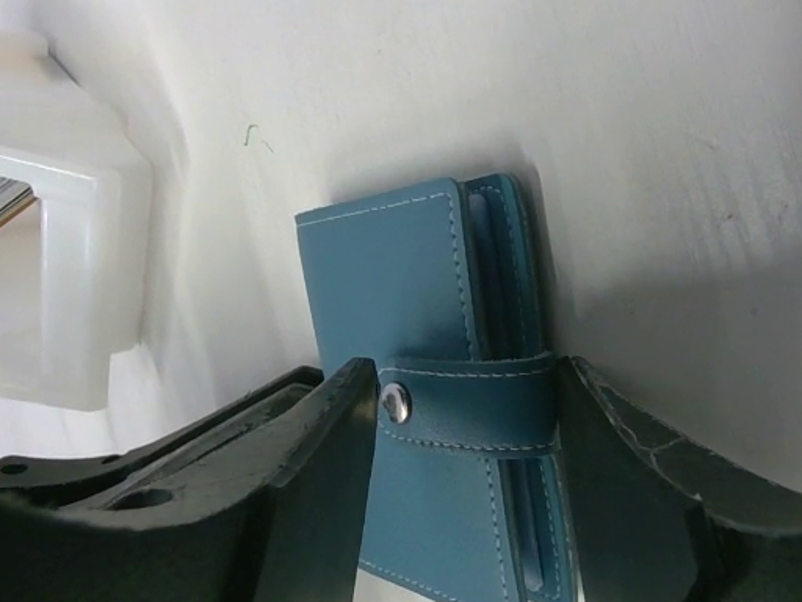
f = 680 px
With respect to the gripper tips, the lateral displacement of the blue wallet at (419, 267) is 1.1 centimetres to the left.
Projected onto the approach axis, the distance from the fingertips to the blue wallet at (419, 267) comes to 2.1 centimetres.
